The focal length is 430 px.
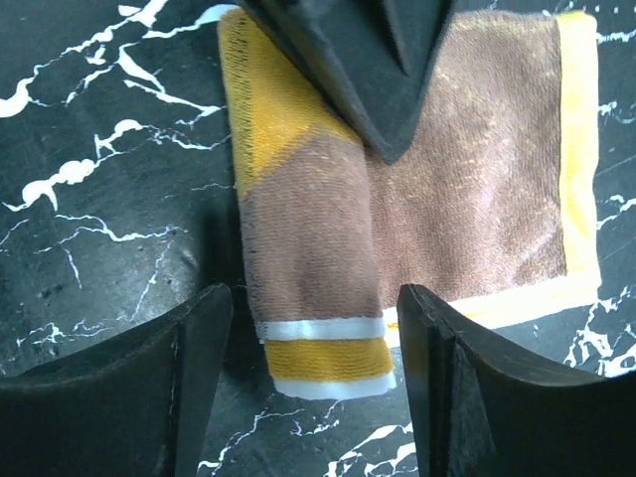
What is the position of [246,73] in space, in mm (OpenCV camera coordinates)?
(-25, -58, 153)

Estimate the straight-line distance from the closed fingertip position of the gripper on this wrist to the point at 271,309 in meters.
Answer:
0.017

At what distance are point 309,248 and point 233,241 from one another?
0.144 feet

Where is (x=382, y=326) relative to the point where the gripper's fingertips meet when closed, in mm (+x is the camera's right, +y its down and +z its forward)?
(25, 13, 6)

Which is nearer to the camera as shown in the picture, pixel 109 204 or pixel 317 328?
pixel 317 328

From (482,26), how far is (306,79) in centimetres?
7.6

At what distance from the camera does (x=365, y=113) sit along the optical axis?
0.137 m

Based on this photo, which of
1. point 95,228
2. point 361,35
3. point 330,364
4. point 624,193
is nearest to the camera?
point 361,35

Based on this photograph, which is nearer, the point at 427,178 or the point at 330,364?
the point at 330,364

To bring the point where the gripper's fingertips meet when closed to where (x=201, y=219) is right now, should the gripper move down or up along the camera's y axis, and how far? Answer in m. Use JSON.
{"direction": "up", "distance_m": 0.027}

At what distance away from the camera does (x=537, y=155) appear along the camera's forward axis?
0.578 ft

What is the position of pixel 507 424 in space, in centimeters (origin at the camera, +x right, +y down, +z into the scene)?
(2.7, 2.7, 6.0)

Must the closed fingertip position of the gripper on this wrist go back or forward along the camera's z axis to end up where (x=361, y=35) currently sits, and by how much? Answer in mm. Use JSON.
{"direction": "back", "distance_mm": 30}

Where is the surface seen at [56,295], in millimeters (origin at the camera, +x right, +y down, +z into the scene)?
(-102, 22, 172)

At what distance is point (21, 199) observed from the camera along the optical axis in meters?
0.169

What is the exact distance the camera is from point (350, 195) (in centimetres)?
15.5

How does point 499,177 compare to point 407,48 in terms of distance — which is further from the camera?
point 499,177

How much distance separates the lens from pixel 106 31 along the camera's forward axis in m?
0.171

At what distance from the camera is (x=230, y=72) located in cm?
15.7

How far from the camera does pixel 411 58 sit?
13.5 centimetres

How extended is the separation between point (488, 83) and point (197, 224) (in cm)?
13.1

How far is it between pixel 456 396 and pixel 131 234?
0.462 ft

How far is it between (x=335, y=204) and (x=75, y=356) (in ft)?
0.303

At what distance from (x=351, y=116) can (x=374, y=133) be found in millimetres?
12

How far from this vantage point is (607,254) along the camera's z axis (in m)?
0.207

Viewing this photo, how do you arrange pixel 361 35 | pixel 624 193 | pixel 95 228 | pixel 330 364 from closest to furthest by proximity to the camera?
1. pixel 361 35
2. pixel 330 364
3. pixel 95 228
4. pixel 624 193

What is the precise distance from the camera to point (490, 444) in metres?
0.066
